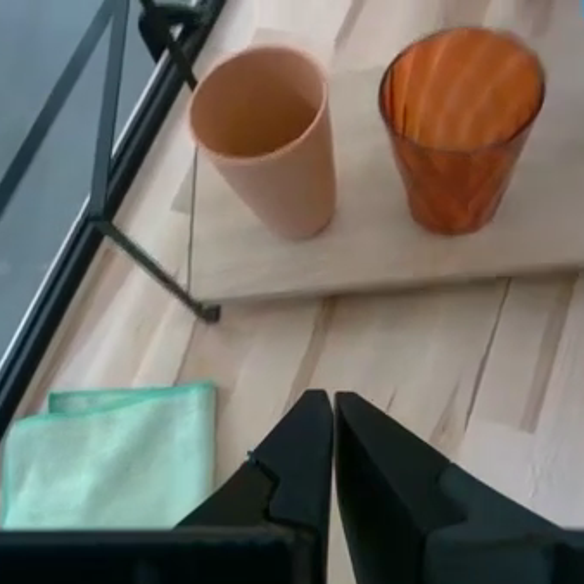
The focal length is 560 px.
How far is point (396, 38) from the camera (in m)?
0.53
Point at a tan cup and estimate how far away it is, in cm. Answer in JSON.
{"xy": [261, 126], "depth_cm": 37.9}
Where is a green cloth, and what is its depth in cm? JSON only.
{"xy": [107, 458], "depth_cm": 44.3}
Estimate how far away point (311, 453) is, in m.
0.08
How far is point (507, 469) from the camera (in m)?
0.38
